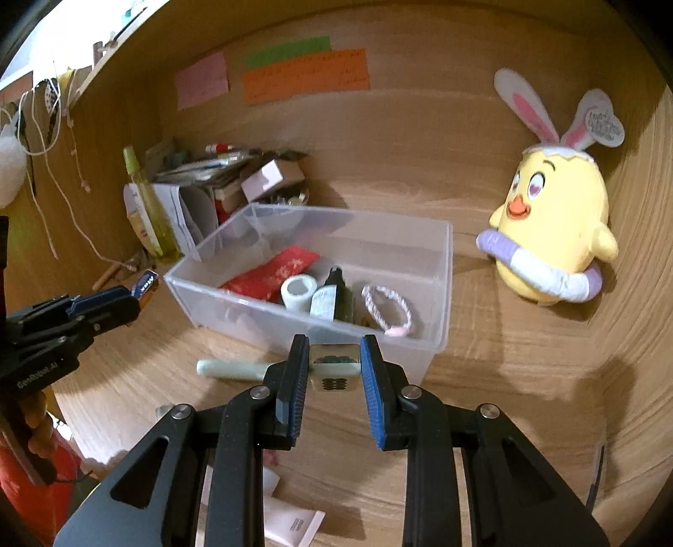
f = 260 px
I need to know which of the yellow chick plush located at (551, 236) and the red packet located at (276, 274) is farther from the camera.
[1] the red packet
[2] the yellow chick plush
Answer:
1
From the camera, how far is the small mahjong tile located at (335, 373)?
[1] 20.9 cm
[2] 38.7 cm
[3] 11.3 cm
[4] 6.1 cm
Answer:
3
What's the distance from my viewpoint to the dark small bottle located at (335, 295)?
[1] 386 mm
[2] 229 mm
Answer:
2
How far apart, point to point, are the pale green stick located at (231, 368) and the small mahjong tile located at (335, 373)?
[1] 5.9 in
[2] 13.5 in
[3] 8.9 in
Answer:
1
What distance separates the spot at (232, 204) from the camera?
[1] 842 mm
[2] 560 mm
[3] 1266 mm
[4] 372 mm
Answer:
4
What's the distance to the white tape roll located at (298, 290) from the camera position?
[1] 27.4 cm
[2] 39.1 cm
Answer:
1
